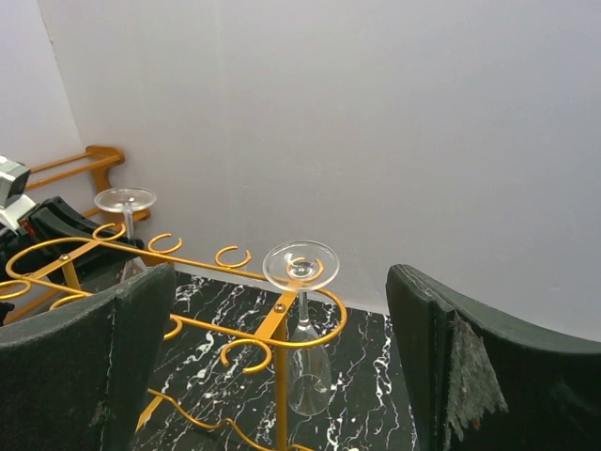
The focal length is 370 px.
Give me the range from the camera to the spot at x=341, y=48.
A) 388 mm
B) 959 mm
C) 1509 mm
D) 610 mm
D) 610 mm
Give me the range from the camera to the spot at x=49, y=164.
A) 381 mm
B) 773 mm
B) 773 mm
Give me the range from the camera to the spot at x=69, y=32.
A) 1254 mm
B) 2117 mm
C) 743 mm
C) 743 mm
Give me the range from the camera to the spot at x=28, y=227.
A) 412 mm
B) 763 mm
A) 412 mm
